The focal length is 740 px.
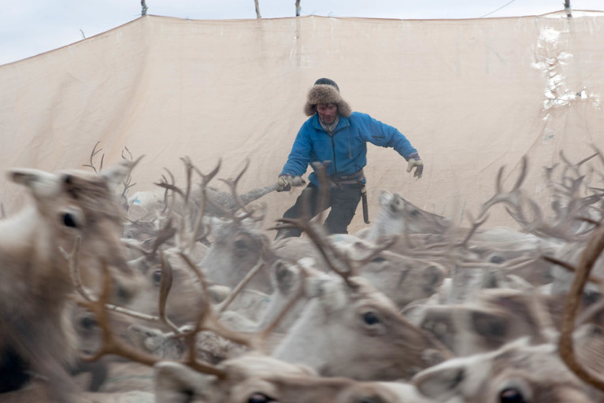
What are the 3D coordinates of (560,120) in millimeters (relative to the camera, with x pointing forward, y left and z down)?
(8797, -3066, -967)

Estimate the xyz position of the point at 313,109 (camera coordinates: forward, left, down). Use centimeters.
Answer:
(689, -10, -86)

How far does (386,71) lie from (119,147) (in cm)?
342

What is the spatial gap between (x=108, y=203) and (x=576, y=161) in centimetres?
689

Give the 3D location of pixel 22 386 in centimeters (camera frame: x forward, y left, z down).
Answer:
(267, 101, 67)

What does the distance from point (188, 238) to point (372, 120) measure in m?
3.09

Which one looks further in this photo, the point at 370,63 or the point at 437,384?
the point at 370,63

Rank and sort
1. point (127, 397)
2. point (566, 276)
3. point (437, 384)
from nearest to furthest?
1. point (437, 384)
2. point (127, 397)
3. point (566, 276)

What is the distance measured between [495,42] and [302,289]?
23.1 ft

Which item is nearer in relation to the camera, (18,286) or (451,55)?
(18,286)

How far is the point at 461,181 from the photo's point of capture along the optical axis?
8793 millimetres

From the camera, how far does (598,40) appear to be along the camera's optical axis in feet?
29.3

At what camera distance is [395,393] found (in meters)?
2.19

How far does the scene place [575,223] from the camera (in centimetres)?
581

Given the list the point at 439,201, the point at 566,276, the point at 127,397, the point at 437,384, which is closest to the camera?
the point at 437,384

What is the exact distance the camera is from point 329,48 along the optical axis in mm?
9314

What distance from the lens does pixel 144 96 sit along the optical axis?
937 centimetres

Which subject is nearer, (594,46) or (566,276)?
(566,276)

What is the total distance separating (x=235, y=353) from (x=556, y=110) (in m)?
7.22

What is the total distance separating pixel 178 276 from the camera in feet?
12.8

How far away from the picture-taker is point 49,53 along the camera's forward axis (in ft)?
32.0

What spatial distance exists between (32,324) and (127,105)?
6932 millimetres

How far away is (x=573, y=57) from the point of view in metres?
8.96
